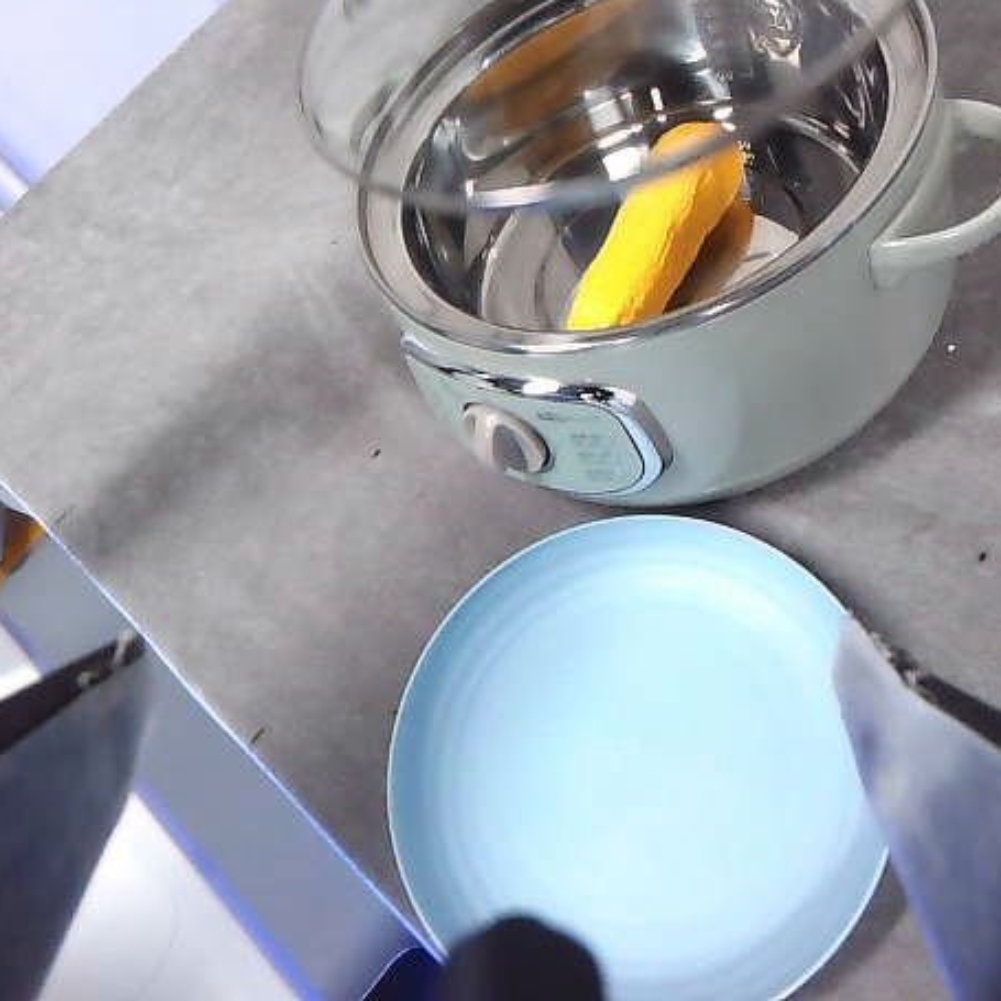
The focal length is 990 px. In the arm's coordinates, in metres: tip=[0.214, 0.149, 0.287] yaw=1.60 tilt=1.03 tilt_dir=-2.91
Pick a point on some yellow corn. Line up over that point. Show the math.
Yellow corn: at (661, 229)
Where the gripper would land: (742, 993)
Gap right in the picture ≈ 0.014 m, after correcting for the viewing angle (in raw pixels, the point is left of the landing spot)
Gap up in the picture ≈ 0.278 m
Picture right, in the arm's axes = (cos(yaw), sin(yaw)) = (cos(1.60), sin(1.60)) = (-0.029, 1.000)
Picture up, in the arm's axes = (-sin(yaw), cos(yaw)) = (-1.000, -0.029)
Move = gap right × picture right + gap up × picture up = 0.014 × (-0.029, 1.000) + 0.278 × (-1.000, -0.029) = (-0.278, 0.006) m
Goal = tip + move = (0.214, 0.149) + (-0.278, 0.006) = (-0.064, 0.155) m
Length of the move = √((-0.278)² + 0.006²) = 0.278 m
Already lined up (within 0.02 m)? 0.278 ≥ 0.02, so no
